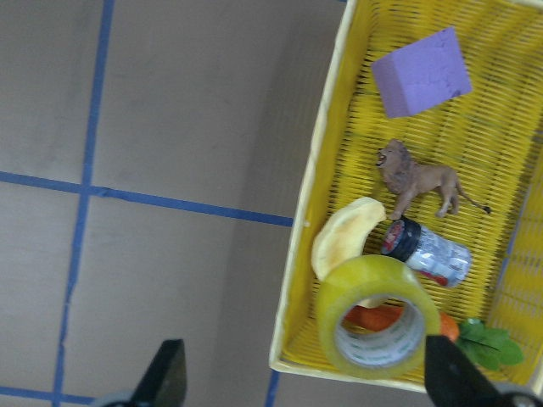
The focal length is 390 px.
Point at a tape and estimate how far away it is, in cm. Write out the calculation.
Location: (385, 354)
Edge pixels: (338, 266), (407, 371)
Size in pixels = √((407 − 338)² + (371 − 266)²) = 126 px
Actual size ≈ 11.6 cm
Depth = focal length × actual size ÷ size in pixels = 390 × 11.6 ÷ 126 = 35.9 cm
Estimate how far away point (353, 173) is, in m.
0.42
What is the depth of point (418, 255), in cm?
39.3
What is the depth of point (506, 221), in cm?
44.1
